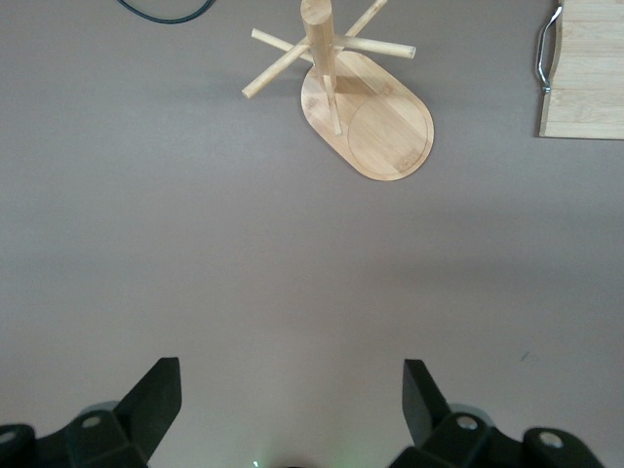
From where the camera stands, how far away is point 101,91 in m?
0.590

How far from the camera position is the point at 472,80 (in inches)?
21.93

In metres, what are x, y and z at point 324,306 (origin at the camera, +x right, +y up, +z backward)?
(0.015, -0.115, -0.637)

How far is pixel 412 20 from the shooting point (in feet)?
1.794

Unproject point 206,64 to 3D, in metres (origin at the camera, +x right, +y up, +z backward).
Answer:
(-0.167, 0.265, -0.575)

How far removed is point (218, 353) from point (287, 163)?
35.2 cm

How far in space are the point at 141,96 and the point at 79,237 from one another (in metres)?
0.261

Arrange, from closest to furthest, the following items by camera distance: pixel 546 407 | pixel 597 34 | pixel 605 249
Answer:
pixel 597 34 < pixel 605 249 < pixel 546 407

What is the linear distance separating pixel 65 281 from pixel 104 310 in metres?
0.084

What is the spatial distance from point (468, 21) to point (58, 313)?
82.3 centimetres

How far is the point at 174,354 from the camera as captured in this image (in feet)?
2.198

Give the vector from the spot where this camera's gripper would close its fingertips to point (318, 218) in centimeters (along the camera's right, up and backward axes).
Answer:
(1.6, 9.3, -44.5)

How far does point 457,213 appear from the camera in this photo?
595 mm

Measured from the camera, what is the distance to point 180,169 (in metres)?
0.607

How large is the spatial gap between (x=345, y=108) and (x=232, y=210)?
23.9 centimetres

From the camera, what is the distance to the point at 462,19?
542mm

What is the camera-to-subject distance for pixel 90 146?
0.608 metres

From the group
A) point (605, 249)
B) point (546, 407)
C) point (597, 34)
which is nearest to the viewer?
point (597, 34)

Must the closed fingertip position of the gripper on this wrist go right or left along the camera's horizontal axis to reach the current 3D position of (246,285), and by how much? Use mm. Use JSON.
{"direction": "left", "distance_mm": 106}

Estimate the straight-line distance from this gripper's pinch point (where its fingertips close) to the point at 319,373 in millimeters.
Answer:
527

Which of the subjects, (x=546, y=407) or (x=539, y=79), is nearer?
(x=539, y=79)

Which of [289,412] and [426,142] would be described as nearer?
[426,142]

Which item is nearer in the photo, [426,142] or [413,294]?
[426,142]

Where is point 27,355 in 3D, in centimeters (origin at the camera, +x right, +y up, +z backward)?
(-52.6, -21.5, -68.6)

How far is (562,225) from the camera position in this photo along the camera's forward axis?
0.589 m

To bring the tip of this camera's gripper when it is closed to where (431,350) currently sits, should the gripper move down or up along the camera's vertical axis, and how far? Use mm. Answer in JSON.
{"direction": "down", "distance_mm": 129}

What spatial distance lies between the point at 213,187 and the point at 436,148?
35.6 centimetres
